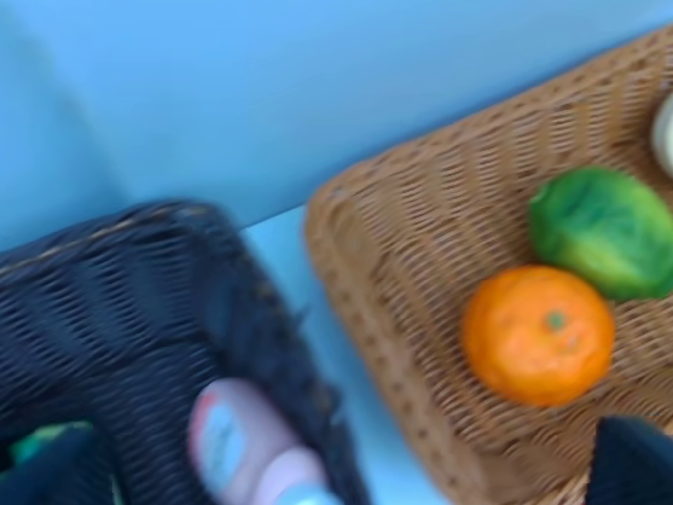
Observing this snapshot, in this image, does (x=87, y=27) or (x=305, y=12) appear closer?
(x=87, y=27)

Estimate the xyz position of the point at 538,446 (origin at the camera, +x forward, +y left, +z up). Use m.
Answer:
(0.370, -0.102, -0.098)

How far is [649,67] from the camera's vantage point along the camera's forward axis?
0.411m

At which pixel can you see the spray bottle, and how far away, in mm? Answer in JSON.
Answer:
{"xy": [259, 466], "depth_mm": 298}

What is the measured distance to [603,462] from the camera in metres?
0.115

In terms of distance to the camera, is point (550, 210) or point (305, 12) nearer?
point (305, 12)

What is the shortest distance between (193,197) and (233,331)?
2.97 inches

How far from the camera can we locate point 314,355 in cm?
30.7

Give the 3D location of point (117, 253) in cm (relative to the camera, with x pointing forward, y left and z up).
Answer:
(33.9, 10.1, 0.0)

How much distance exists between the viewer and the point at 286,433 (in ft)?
1.011

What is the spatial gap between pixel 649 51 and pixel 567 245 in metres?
0.124

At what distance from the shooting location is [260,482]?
0.290 m

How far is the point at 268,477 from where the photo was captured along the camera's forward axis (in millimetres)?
287

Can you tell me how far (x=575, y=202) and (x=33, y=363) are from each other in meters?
0.284

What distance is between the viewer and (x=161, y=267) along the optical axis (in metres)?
0.356

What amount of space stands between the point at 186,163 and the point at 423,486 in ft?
0.664

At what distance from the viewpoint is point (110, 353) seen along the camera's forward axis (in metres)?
0.388

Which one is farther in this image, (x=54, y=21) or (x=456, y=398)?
(x=456, y=398)
